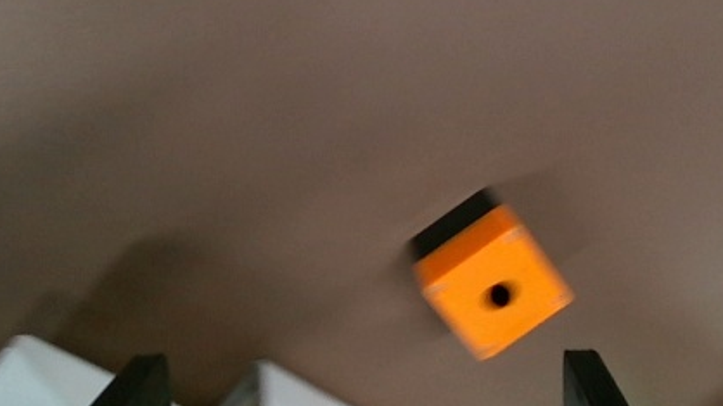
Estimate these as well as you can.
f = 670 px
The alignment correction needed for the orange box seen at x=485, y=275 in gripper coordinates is 6.2 cm to the right and 7.4 cm down.
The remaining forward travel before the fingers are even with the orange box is 26.5 cm.
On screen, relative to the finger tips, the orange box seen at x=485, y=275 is higher.
